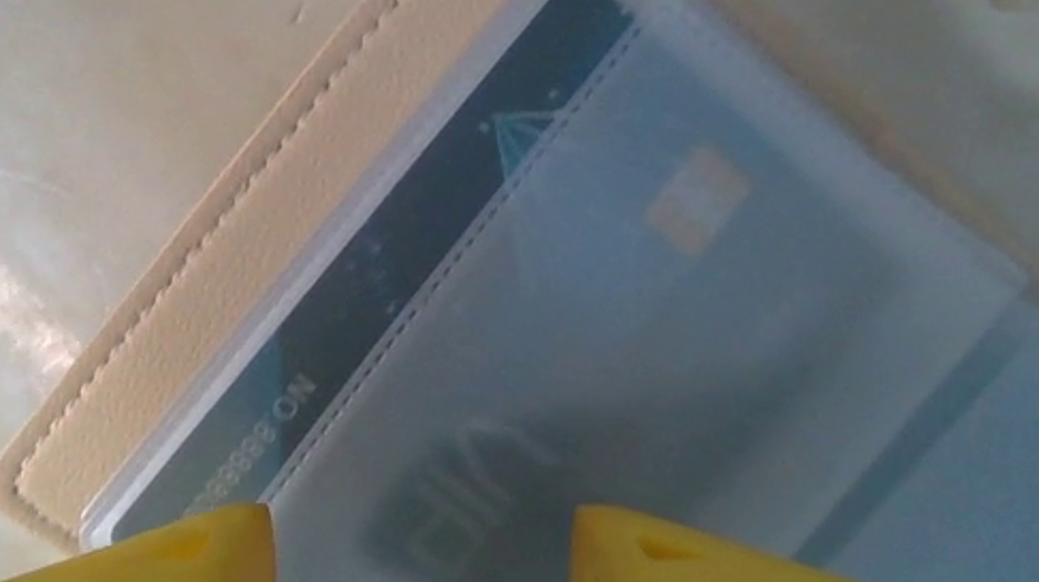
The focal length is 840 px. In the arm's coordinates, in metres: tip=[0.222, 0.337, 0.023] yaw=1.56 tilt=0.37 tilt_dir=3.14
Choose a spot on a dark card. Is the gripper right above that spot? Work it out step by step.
Dark card: at (440, 244)
Spot straight below the gripper: (423, 519)
Error right in the picture ≈ 0.002 m
Error up in the picture ≈ 0.033 m
Picture right, in the arm's axes = (cos(yaw), sin(yaw)) = (cos(1.56), sin(1.56)) = (0.011, 1.000)
Picture up, in the arm's axes = (-sin(yaw), cos(yaw)) = (-1.000, 0.011)
Move = error right * picture right + error up * picture up = 0.002 * (0.011, 1.000) + 0.033 * (-1.000, 0.011) = (-0.033, 0.002) m
New position = tip + move = (0.222, 0.337) + (-0.033, 0.002) = (0.189, 0.339) m
Distance to move = sqrt((-0.033)^2 + 0.002^2) = 0.033 m
Lined up (within 0.02 m)? 0.033 >= 0.02, so no
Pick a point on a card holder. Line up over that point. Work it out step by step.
Card holder: at (312, 180)
Spot straight below the gripper: (423, 519)
Error right in the picture ≈ -0.013 m
Error up in the picture ≈ 0.041 m
Picture right, in the arm's axes = (cos(yaw), sin(yaw)) = (cos(1.56), sin(1.56)) = (0.011, 1.000)
Picture up, in the arm's axes = (-sin(yaw), cos(yaw)) = (-1.000, 0.011)
Move = error right * picture right + error up * picture up = -0.013 * (0.011, 1.000) + 0.041 * (-1.000, 0.011) = (-0.041, -0.013) m
New position = tip + move = (0.222, 0.337) + (-0.041, -0.013) = (0.181, 0.324) m
Distance to move = sqrt((-0.041)^2 + (-0.013)^2) = 0.043 m
Lined up before moving (within 0.02 m)? 0.043 >= 0.02, so no
